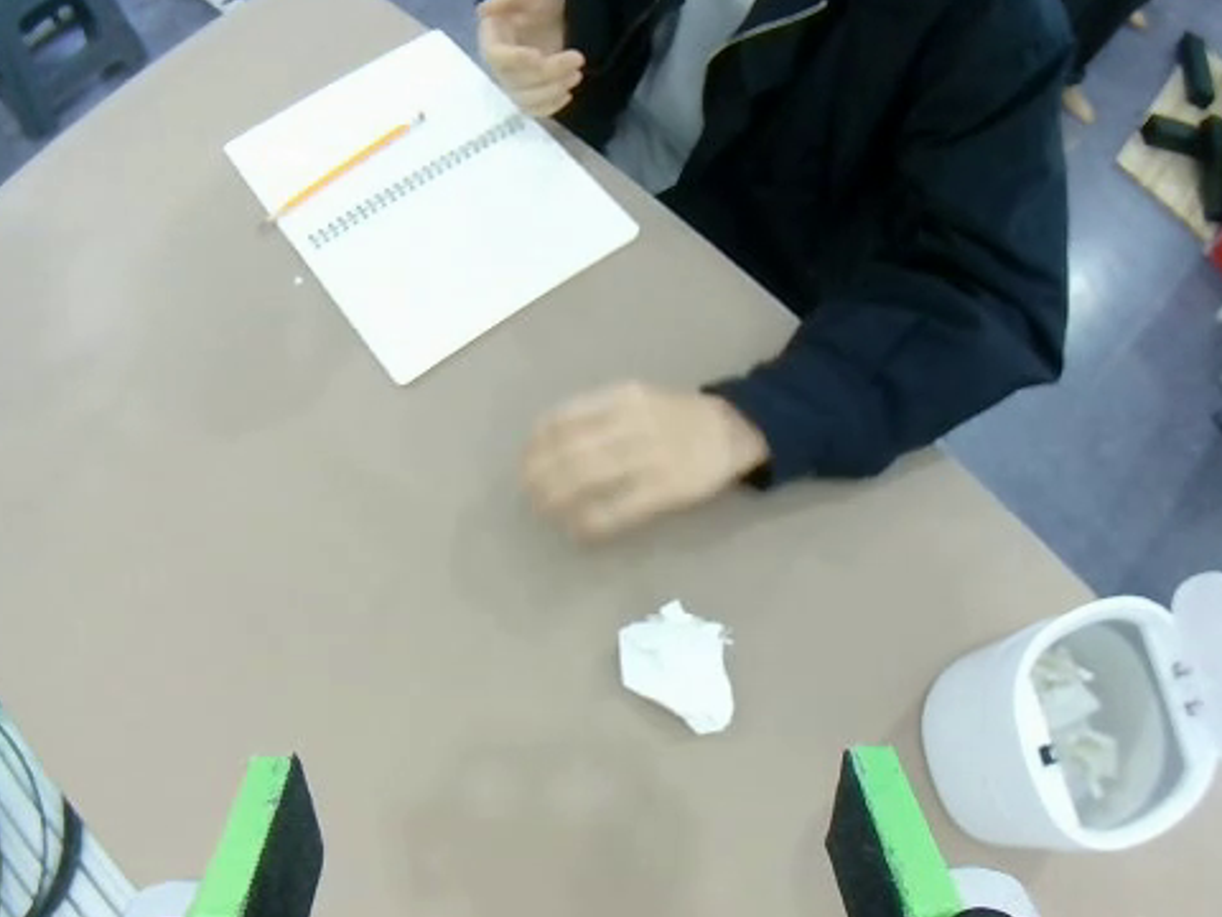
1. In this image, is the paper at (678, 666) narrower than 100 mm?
Yes.
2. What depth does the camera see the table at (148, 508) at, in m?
0.566 m.
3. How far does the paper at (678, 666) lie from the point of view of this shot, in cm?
56.9 cm.
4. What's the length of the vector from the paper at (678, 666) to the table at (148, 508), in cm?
37.3 cm.
